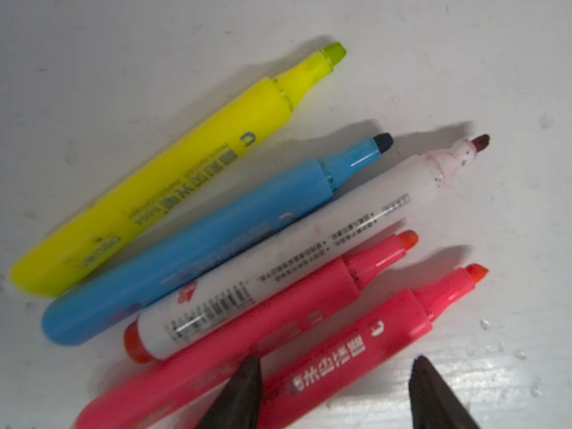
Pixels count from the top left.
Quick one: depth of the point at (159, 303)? 0.100 m
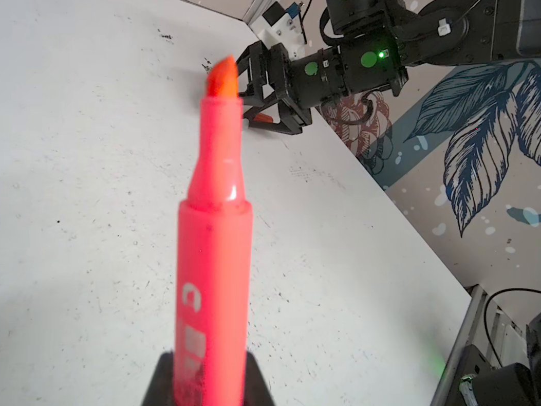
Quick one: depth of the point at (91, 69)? 0.356 m
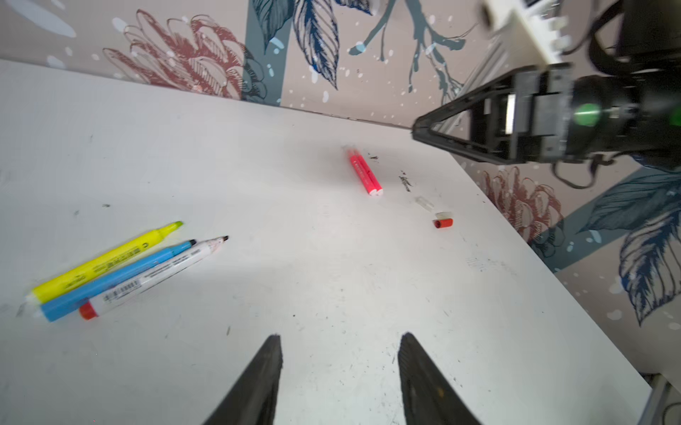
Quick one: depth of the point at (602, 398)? 0.374 m
